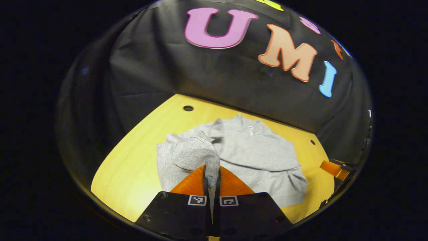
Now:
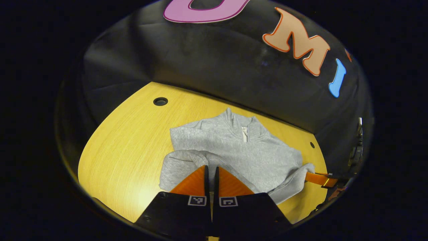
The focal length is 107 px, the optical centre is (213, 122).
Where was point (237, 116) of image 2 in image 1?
[246, 119]
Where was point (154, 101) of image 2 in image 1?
[183, 108]
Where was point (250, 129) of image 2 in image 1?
[255, 127]
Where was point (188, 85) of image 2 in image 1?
[208, 96]
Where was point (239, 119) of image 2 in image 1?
[247, 121]
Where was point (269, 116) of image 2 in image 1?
[272, 119]
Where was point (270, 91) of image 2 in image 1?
[269, 98]
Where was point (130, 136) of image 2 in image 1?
[169, 129]
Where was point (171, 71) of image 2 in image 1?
[195, 85]
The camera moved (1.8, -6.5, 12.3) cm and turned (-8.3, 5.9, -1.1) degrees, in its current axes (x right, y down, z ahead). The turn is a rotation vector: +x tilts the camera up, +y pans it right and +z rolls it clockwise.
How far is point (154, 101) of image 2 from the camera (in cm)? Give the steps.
Match in image 1: (183, 108)
Lens distortion: too large to triangulate
Estimated depth ≈ 31.1 cm
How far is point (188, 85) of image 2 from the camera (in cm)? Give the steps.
Match in image 1: (208, 96)
Lens distortion: too large to triangulate
Estimated depth ≈ 38.4 cm
